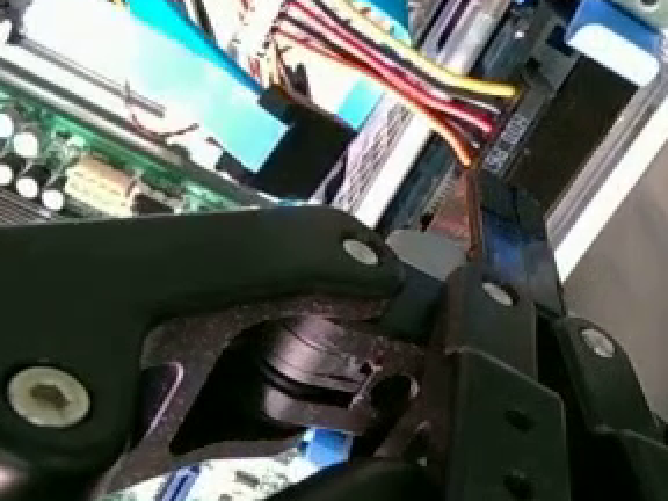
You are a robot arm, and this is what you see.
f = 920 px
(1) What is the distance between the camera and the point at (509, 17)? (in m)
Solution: 0.17 meters
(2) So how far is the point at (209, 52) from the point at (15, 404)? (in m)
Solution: 0.07 meters
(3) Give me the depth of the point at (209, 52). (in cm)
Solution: 13 centimeters
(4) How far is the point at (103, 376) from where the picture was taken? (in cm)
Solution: 8 centimeters
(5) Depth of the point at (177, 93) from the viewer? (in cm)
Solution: 12 centimeters
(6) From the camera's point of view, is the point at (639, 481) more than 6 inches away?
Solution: no
